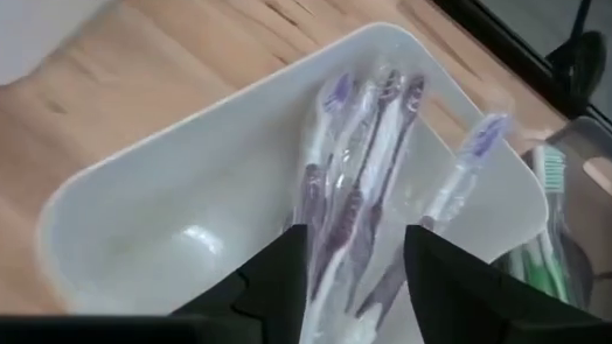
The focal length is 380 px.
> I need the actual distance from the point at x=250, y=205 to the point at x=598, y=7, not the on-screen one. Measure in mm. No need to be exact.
The distance is about 3421mm.
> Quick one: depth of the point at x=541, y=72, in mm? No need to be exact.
The camera is 366mm from the point at x=541, y=72.
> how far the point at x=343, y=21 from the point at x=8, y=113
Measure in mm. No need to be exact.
I'd say 236mm.
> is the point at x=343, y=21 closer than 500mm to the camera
Yes
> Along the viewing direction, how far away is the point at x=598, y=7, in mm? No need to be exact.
Looks like 2616mm.
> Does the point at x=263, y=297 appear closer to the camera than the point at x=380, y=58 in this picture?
Yes
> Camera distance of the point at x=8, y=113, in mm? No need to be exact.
It's about 199mm away.
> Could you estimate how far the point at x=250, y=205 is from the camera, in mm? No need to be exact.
Maybe 216mm.
